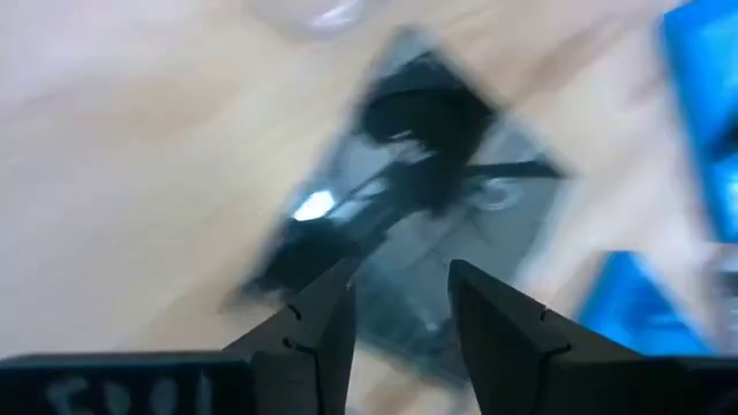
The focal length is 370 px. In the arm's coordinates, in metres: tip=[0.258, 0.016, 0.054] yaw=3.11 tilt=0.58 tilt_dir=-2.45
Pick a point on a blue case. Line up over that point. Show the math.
Blue case: pixel (700, 24)
Spot straight below the gripper: (340, 259)
Error right in the picture: about 0.236 m
Error up in the picture: about 0.141 m
Picture right, in the arm's axes = (cos(yaw), sin(yaw)) = (cos(3.11), sin(3.11)) = (-1.000, 0.032)
Picture up, in the arm's axes = (-sin(yaw), cos(yaw)) = (-0.032, -1.000)
Move = error right * picture right + error up * picture up = 0.236 * (-1.000, 0.032) + 0.141 * (-0.032, -1.000) = (-0.241, -0.133) m
Goal = tip + move = (0.258, 0.016) + (-0.241, -0.133) = (0.017, -0.117) m
Distance to move = sqrt((-0.241)^2 + (-0.133)^2) = 0.275 m
Lined up before moving (within 0.02 m)? 0.275 >= 0.02, so no
